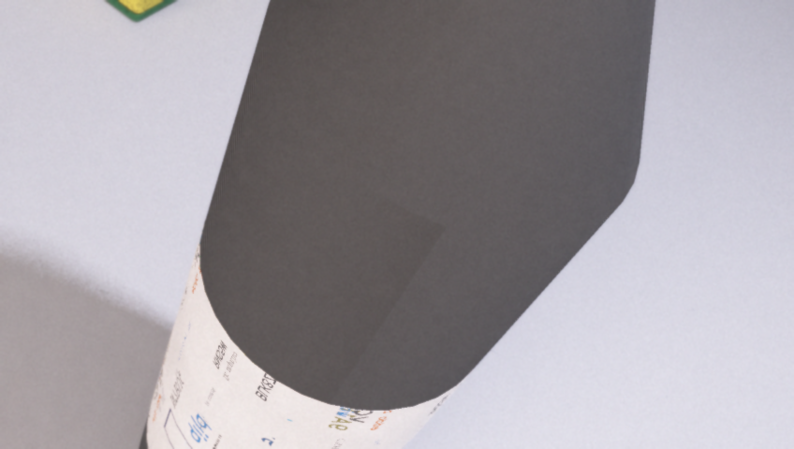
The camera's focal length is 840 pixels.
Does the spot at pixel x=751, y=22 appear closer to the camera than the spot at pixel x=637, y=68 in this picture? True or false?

False.

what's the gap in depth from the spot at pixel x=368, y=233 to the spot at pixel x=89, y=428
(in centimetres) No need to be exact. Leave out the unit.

18

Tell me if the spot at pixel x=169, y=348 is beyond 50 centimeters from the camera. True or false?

False.

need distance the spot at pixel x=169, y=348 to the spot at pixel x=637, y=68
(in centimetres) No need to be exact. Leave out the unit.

17

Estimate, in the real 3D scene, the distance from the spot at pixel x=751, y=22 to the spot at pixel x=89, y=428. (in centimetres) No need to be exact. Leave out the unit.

66

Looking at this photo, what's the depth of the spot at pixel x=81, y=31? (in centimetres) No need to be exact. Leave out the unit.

47

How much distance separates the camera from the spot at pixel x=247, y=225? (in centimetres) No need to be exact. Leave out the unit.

19

